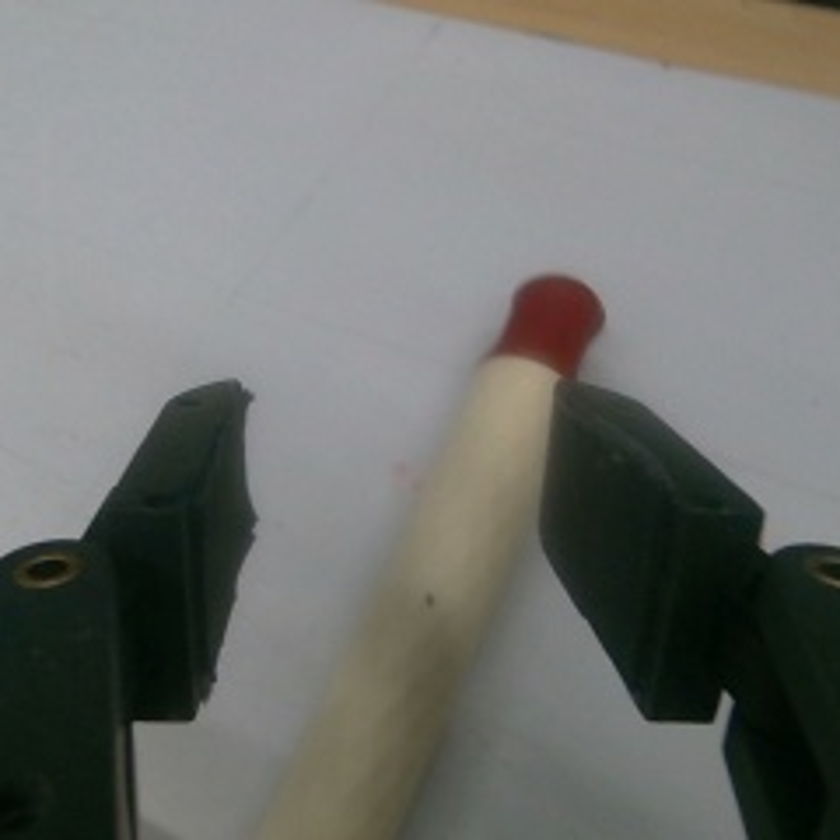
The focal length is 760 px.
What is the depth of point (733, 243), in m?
0.21
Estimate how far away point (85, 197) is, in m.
0.23
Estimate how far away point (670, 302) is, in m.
0.20
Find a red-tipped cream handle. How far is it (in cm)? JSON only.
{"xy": [358, 764], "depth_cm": 12.5}
